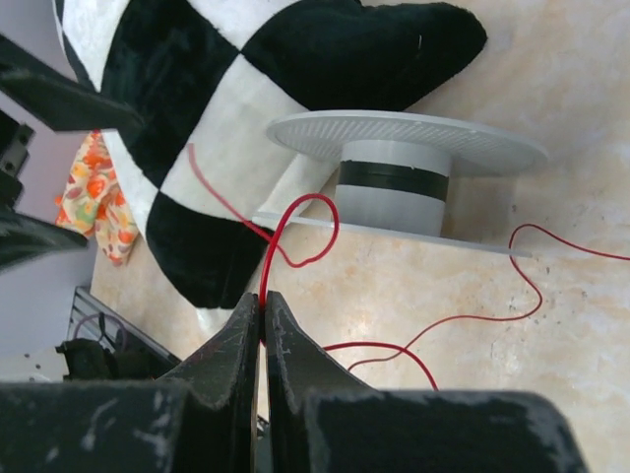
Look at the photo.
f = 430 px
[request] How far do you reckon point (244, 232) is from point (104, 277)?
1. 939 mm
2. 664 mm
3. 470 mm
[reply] 3
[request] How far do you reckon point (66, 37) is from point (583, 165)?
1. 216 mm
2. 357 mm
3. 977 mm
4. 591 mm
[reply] 4
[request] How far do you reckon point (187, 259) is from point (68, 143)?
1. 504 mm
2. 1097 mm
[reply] 1
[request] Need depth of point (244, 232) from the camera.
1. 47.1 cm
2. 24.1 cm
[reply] 1
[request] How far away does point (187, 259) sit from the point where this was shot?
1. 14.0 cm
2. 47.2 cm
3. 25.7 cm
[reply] 2
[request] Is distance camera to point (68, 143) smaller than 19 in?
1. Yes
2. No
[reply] 2
